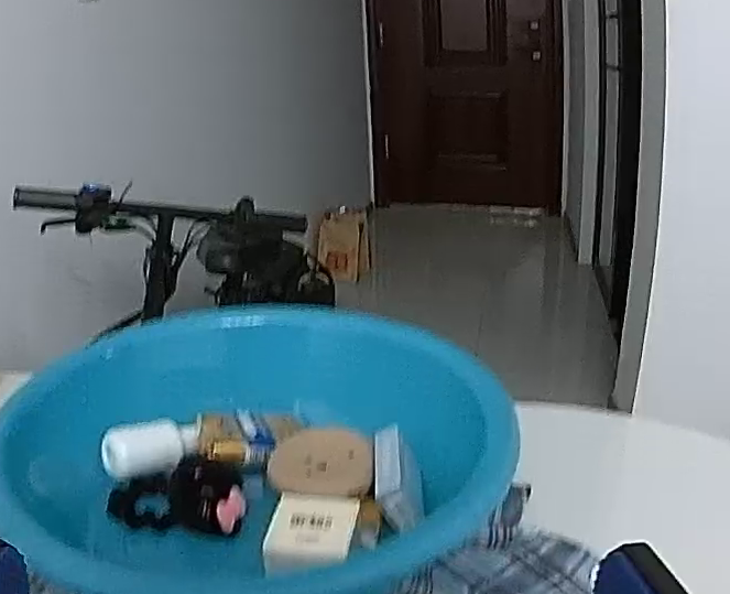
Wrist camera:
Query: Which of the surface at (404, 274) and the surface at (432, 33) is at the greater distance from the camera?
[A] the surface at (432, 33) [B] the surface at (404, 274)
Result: A
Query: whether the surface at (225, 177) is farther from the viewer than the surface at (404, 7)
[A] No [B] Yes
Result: A
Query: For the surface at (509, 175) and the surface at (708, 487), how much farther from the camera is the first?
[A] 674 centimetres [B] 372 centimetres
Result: B
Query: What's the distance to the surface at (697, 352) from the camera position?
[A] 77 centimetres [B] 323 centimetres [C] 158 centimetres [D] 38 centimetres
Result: C
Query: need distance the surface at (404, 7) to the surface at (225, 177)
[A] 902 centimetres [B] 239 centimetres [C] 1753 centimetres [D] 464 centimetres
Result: B
